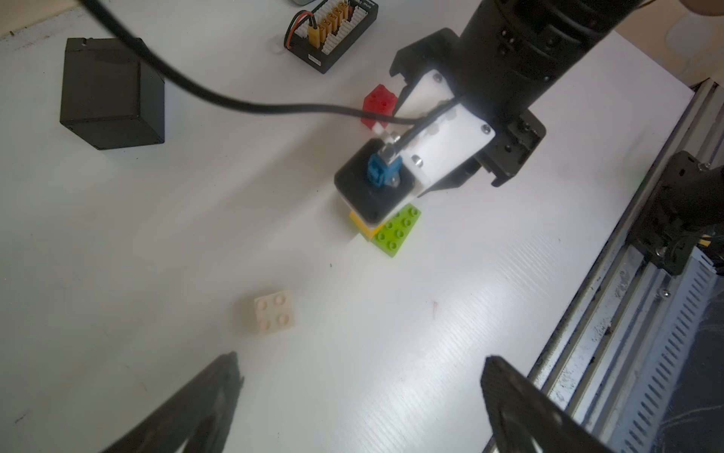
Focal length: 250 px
### side-to-side offset of the white brick at column 274, row 315 from fingertips
A. left 7.5 cm
B. right 7.5 cm
A

### sideways move needed to align with the closed black box at column 109, row 94?
A. left 25.2 cm
B. right 25.2 cm
A

### how much up/down does the arm need to go, in the gripper's frame, to face the closed black box at column 109, row 94 straight on
A. down 8.2 cm
B. up 8.2 cm
B

### How far forward along the gripper's axis does the white brick at column 274, row 315 sit relative to the gripper's fingertips?
A. 14.6 cm
B. 10.2 cm
C. 20.9 cm
D. 7.1 cm
B

